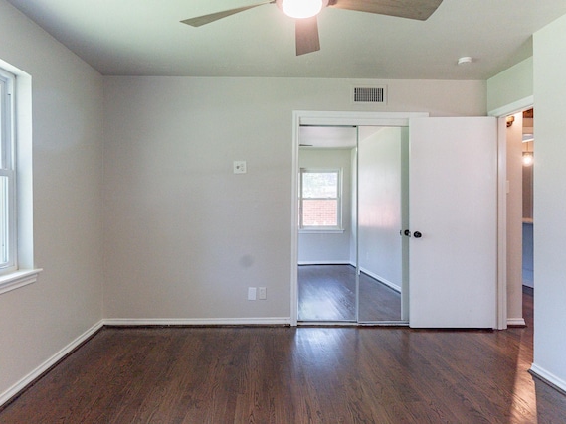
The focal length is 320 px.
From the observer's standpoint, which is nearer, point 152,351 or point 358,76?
point 152,351

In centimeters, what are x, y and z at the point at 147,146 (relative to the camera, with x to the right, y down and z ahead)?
(-129, -63, 304)

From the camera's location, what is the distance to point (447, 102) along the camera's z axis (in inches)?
126

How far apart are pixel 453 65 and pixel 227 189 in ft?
7.49

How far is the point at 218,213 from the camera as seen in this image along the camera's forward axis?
310 centimetres

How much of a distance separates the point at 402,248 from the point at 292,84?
197 cm

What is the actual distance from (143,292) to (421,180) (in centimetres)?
285

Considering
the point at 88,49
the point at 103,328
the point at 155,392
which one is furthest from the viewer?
the point at 103,328

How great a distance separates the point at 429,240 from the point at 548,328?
1067 mm

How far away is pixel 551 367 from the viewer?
2199mm

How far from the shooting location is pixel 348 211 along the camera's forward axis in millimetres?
5760

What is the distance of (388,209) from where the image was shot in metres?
3.73

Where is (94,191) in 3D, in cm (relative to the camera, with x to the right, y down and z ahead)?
(-172, -19, 288)

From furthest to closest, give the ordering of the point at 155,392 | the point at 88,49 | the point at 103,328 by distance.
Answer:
the point at 103,328, the point at 88,49, the point at 155,392

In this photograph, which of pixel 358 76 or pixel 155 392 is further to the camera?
pixel 358 76

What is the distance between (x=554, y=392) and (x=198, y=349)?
8.11 feet

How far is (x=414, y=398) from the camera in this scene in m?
2.00

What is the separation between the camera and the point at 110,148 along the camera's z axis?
9.91 feet

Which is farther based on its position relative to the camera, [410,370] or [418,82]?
[418,82]

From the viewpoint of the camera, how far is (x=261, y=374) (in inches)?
88.2

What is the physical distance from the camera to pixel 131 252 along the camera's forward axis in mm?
3052

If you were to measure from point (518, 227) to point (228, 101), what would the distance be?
10.1 ft

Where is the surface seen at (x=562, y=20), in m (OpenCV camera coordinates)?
(1.79, -1.23, 2.11)
